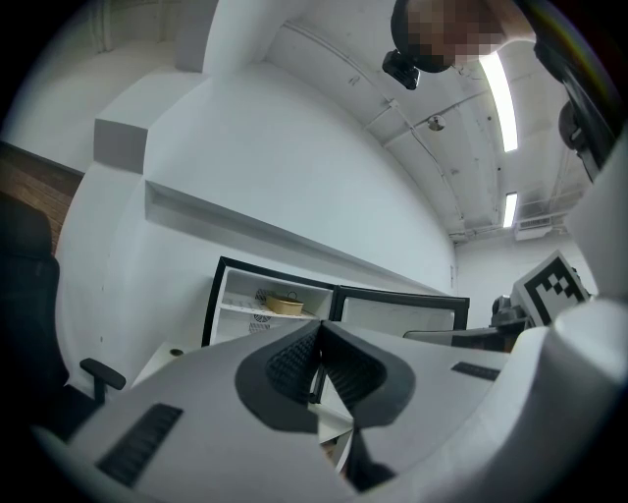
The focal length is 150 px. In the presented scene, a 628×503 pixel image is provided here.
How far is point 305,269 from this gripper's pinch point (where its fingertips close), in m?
0.902

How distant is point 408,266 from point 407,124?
5.507 ft

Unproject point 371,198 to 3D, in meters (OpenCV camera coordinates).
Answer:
(0.504, -0.468, 1.265)

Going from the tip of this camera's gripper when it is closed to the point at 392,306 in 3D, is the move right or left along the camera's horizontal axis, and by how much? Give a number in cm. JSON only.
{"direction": "right", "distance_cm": 22.3}

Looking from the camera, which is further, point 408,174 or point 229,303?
point 408,174

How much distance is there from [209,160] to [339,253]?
0.979 metres

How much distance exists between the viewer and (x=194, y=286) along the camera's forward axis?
2.049ft

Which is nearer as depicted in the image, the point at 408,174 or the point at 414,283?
the point at 414,283

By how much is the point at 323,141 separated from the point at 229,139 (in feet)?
2.348

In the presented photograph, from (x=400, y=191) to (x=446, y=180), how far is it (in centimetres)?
108.7

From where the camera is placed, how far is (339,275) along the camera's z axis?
45.86 inches

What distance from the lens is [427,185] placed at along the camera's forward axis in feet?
6.705

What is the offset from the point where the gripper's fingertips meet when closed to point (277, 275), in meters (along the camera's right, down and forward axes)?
(-0.126, 0.024, 0.330)

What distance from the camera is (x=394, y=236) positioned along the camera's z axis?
1415 millimetres

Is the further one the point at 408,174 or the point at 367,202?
the point at 408,174

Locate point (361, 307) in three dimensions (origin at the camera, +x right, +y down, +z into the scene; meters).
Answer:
(0.149, 0.186, 0.455)

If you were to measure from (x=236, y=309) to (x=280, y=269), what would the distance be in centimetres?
50.6

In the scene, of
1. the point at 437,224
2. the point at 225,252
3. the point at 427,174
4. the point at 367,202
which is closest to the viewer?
the point at 225,252

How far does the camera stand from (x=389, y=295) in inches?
16.61

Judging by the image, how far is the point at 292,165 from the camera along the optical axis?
853mm

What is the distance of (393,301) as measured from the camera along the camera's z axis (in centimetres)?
40.7

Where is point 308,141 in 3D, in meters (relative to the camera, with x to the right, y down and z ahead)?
(-0.055, -0.801, 0.953)

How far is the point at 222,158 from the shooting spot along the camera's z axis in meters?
0.624

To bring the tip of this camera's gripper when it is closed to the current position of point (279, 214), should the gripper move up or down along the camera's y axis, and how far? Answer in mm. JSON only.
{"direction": "up", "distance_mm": 244}

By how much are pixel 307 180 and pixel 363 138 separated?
113.3 cm

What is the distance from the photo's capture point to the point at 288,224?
0.795 meters

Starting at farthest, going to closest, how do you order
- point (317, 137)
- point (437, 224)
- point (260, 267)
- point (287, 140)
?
point (437, 224) > point (317, 137) > point (287, 140) > point (260, 267)
